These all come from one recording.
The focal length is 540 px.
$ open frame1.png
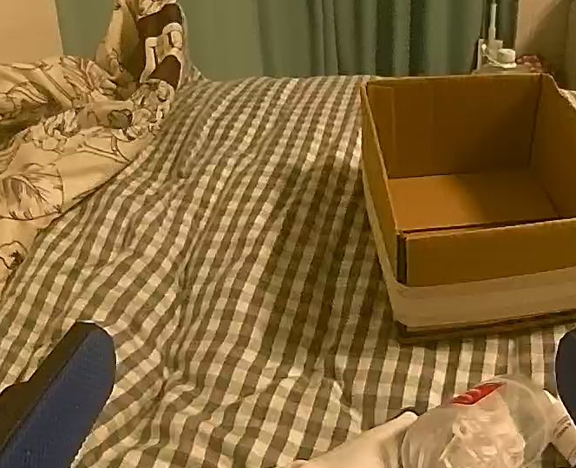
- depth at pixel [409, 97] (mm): 477
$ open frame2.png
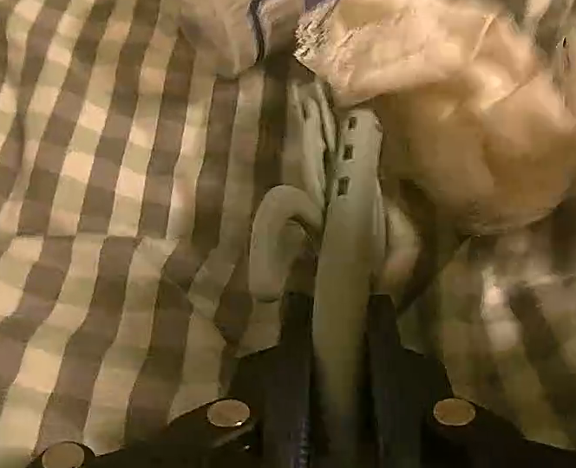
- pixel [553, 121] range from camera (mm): 131
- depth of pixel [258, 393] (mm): 88
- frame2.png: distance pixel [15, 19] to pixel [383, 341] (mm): 176
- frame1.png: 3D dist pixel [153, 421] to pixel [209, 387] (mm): 49
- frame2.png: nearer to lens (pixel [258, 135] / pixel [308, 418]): pixel [308, 418]
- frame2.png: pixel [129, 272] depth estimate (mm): 153
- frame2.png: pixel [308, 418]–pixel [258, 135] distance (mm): 117
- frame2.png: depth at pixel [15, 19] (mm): 174
